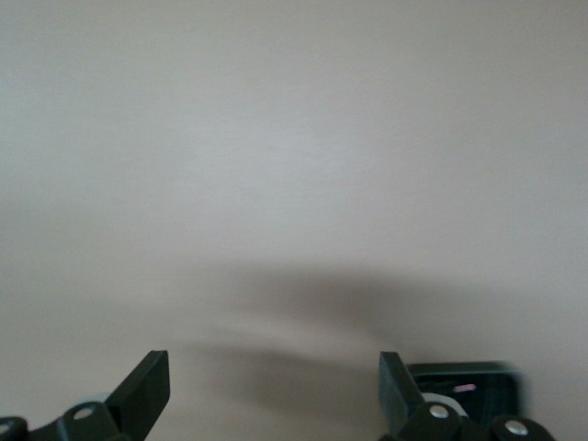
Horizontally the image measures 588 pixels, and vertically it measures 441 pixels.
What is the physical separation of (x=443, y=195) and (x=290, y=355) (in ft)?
0.48

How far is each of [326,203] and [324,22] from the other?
0.12 metres

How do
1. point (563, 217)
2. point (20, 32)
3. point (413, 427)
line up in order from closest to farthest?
point (413, 427)
point (563, 217)
point (20, 32)

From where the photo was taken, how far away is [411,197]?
0.23 meters

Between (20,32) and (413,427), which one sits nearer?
(413,427)

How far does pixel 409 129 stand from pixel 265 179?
10.0cm

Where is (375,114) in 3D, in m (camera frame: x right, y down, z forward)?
(0.051, -0.072, 0.233)

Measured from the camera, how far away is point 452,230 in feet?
0.76

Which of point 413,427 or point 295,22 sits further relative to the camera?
point 295,22

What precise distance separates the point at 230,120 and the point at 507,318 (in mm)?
224

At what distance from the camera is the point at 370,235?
9.22 inches

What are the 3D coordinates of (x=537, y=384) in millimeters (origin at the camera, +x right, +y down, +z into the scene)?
(155, 104, 228)

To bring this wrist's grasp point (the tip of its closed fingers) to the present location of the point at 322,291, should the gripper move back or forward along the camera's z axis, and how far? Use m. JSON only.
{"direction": "forward", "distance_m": 0.072}

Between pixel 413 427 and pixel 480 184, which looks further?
pixel 480 184

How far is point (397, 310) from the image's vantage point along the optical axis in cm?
23.4

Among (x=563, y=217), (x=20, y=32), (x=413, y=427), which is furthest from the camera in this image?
(x=20, y=32)

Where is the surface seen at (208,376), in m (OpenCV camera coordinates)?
(-0.061, 0.104, 0.242)

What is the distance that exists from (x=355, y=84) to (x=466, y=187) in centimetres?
9.9

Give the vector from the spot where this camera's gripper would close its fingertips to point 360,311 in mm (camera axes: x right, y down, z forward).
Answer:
(52, -4, 71)

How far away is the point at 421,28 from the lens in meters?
0.23

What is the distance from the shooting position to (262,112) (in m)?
0.24

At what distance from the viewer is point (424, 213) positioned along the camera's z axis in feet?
0.76

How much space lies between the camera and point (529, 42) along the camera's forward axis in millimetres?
226

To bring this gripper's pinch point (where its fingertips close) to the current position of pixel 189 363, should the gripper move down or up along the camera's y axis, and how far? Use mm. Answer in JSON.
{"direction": "down", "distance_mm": 33}

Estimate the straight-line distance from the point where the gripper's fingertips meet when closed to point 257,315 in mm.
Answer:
77

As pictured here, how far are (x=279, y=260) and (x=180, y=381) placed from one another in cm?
10.9

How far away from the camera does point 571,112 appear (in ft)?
0.74
